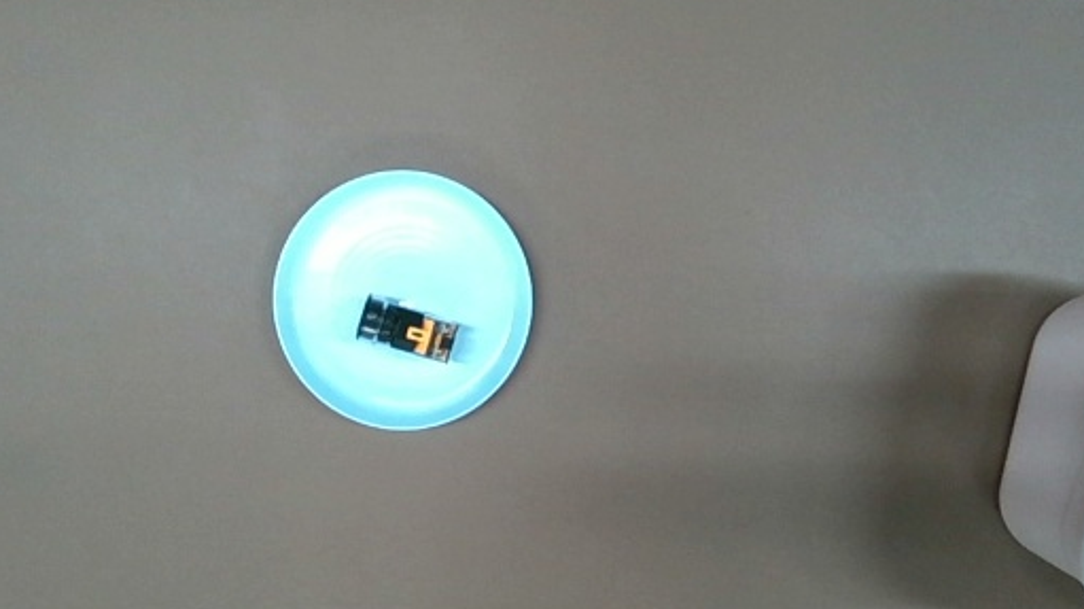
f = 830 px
Prompt: check: width of the plate at (412, 240) < 0.091 m? Return a boolean.
Response: False

